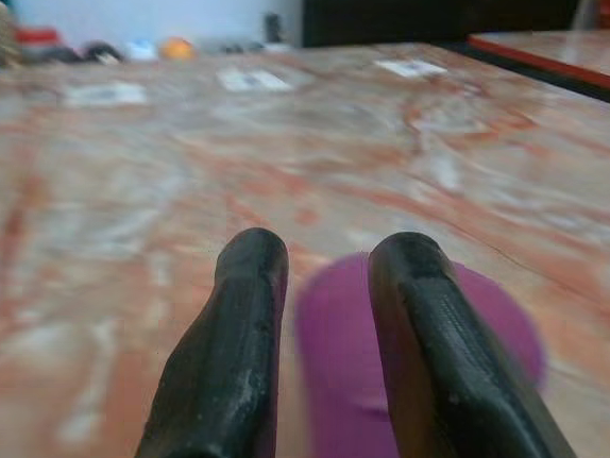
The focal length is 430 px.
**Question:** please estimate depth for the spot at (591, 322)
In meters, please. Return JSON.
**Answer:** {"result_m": 0.243}

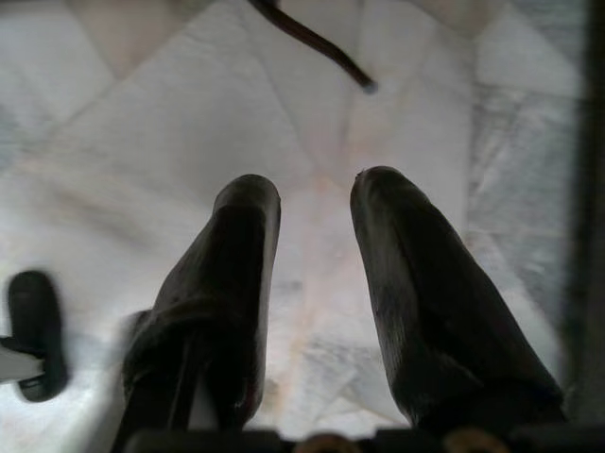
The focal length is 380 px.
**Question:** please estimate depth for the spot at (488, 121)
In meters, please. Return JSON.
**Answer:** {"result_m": 0.798}

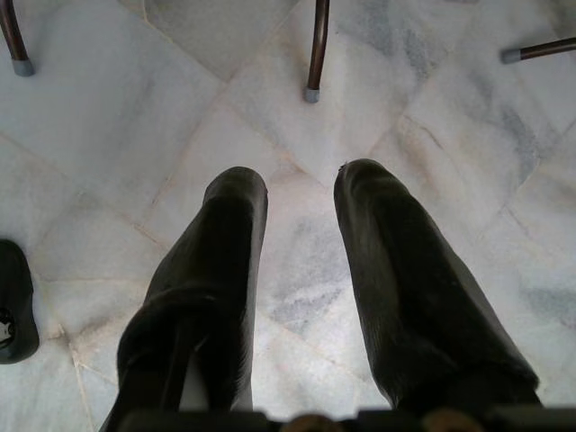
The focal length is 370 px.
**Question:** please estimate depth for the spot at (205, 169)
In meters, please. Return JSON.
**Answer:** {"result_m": 0.625}

